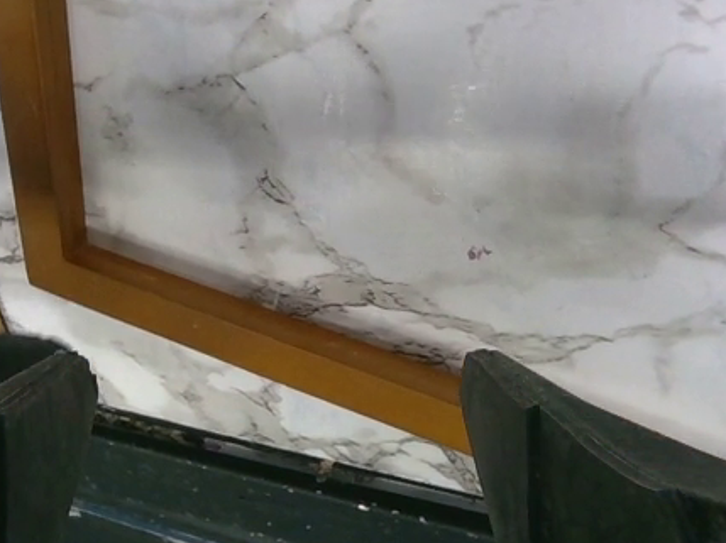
what is distance of the surface at (613, 219) to the camera
1) 18.9 centimeters
2) 9.2 centimeters
Answer:
1
From where this photo was taken, how far away is the surface at (146, 528)?
1) 56.9 centimeters
2) 90.5 centimeters
3) 35.8 centimeters
Answer:
3
From the camera's point of view, is the surface at (711, 486) more than 4.3 centimeters away?
1) Yes
2) No
Answer:
1
Work out how far the surface at (185, 454) is from the camera's viewpoint.
1) 32.1 centimeters
2) 57.4 centimeters
Answer:
1
What distance is the surface at (202, 406) from the camera at?
1) 14.1 centimeters
2) 29.0 centimeters
3) 6.8 centimeters
Answer:
2
In three-dimensional space, how far apart are the surface at (185, 454) and the surface at (53, 288)?
1) 6.9 centimeters
2) 11.1 centimeters
Answer:
2
Tell me the distance from the viewpoint to the surface at (53, 288).
1) 13.2 centimeters
2) 25.9 centimeters
3) 51.2 centimeters
4) 100.9 centimeters
Answer:
2
Report the depth value at the surface at (633, 501).
1) 34.6 centimeters
2) 7.6 centimeters
3) 73.7 centimeters
4) 16.2 centimeters
Answer:
2
